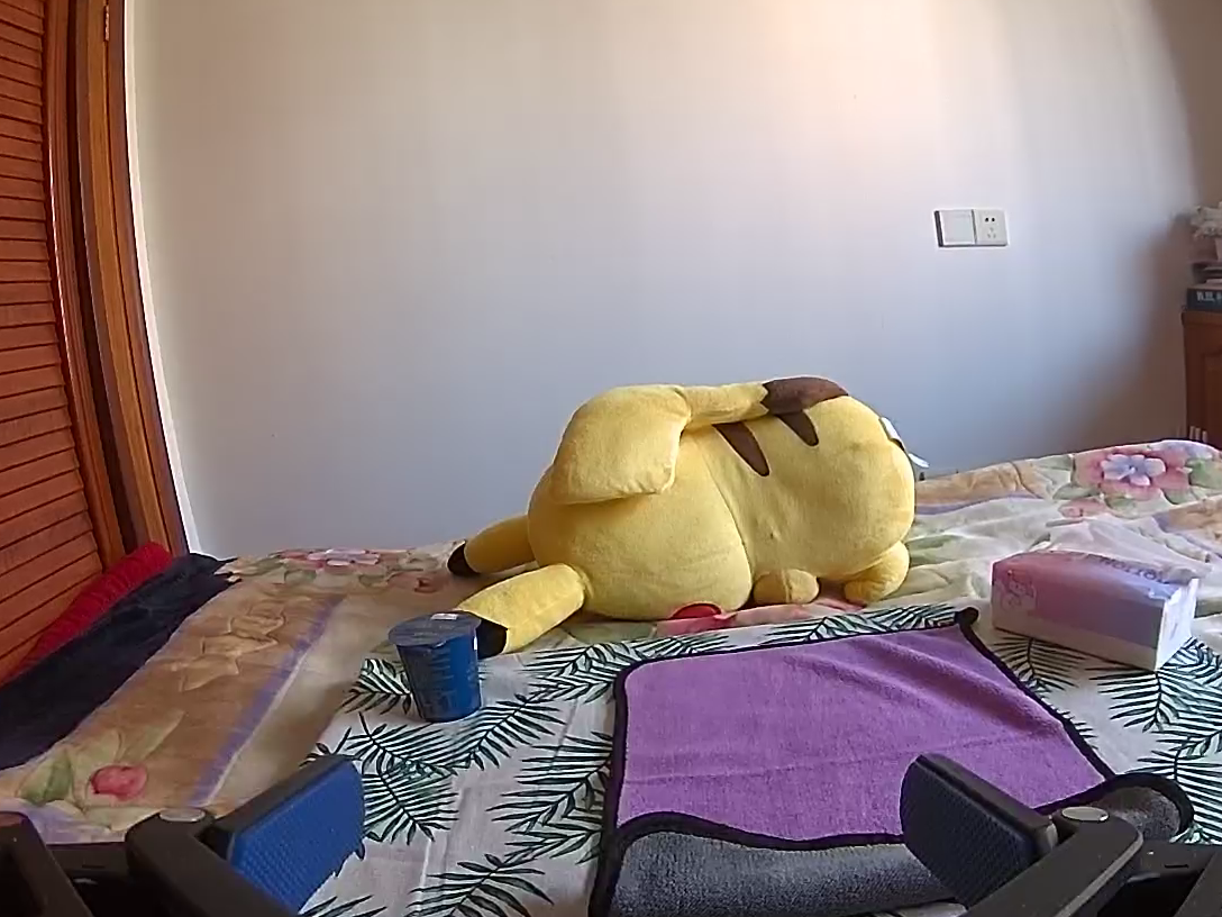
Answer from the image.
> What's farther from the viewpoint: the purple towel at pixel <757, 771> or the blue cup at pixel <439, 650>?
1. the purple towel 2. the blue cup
2.
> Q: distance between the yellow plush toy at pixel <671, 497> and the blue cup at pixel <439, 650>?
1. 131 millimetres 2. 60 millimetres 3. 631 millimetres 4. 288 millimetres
4.
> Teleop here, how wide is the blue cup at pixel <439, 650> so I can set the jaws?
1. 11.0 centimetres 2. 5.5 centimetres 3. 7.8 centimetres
2.
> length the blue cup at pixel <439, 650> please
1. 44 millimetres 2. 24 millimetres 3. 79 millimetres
3.
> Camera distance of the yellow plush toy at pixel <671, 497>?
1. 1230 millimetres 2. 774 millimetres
2.
